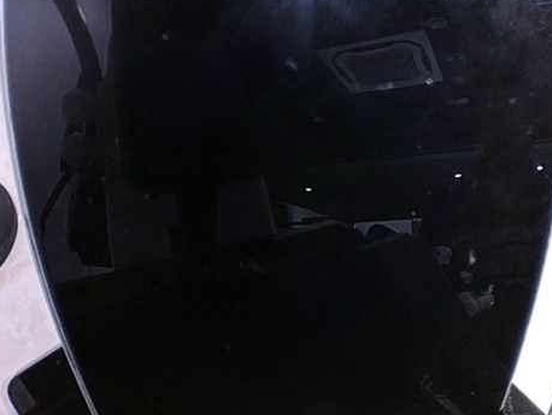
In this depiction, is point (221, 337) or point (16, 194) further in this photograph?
point (16, 194)

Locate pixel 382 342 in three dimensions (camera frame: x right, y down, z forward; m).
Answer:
(0.016, 0.021, 0.063)

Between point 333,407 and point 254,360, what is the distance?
0.018 meters

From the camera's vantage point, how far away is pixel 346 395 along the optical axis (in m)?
0.066

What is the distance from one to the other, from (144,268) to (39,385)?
239 millimetres

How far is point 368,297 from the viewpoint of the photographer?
6.0 cm

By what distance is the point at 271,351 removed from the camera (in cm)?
6.2

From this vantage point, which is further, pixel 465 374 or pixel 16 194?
pixel 16 194

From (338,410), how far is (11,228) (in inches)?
12.27

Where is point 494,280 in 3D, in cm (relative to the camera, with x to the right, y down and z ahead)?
(3.4, 1.2, 6.0)

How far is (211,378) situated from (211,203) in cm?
2.9

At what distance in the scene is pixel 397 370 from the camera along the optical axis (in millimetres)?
65

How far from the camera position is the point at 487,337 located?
6.3cm

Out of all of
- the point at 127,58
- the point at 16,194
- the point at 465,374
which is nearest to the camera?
the point at 127,58

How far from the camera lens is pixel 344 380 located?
65 millimetres

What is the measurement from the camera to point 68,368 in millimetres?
237

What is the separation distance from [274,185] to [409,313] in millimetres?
29

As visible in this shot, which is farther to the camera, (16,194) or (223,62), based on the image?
(16,194)

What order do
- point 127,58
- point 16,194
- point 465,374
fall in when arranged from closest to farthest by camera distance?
point 127,58 → point 465,374 → point 16,194

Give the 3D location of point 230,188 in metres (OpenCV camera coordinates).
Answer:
(-0.006, -0.002, 0.053)

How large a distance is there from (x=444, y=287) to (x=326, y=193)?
24 mm

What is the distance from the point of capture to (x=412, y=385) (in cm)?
6.6

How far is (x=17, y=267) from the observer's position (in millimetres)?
280
